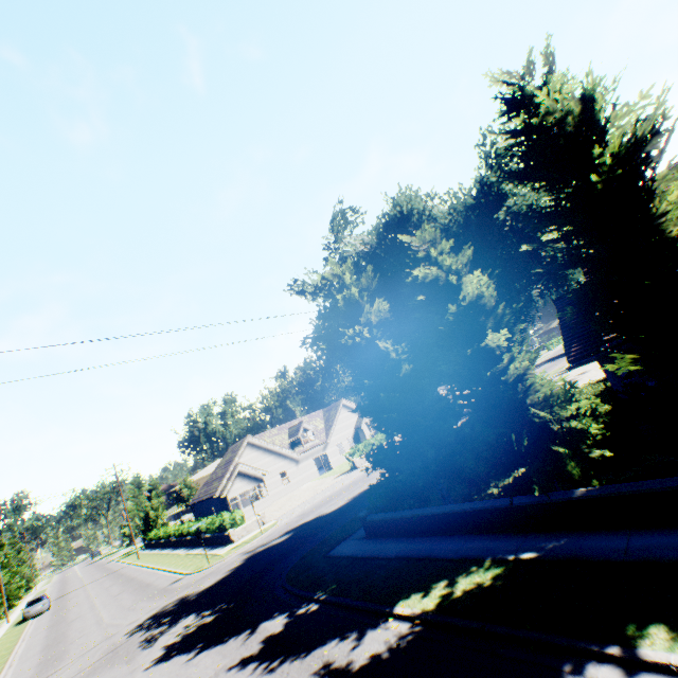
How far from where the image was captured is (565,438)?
30.8 feet

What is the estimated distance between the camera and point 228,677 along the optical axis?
8.55 meters

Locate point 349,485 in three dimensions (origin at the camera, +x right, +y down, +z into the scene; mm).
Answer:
(787, 11470, 26500)

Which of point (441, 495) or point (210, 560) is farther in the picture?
point (210, 560)

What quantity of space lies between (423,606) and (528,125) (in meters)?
11.2

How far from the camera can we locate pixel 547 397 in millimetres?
9070

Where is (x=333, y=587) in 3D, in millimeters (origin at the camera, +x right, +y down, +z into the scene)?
(-181, 7723, 10539)

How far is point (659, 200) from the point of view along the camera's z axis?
25.6ft

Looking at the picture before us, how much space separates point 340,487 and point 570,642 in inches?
925

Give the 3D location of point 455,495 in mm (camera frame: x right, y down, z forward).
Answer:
(4769, 6424, 13938)

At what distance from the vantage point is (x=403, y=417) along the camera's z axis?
1302 centimetres

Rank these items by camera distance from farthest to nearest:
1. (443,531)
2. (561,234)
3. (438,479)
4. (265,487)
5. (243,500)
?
(243,500), (265,487), (438,479), (443,531), (561,234)

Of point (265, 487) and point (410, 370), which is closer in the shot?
point (410, 370)

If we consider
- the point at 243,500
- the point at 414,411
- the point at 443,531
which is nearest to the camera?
the point at 443,531

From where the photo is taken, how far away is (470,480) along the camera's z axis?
11727 millimetres

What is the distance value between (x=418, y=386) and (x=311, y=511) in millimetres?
15941

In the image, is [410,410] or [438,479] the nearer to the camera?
[438,479]

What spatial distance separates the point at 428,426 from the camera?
39.3 ft

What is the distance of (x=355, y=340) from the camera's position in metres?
13.5

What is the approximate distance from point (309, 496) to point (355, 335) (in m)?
22.2

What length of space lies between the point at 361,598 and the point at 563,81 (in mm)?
14308

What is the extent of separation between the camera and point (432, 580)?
27.8 feet

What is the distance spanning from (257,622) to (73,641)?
16.0 m
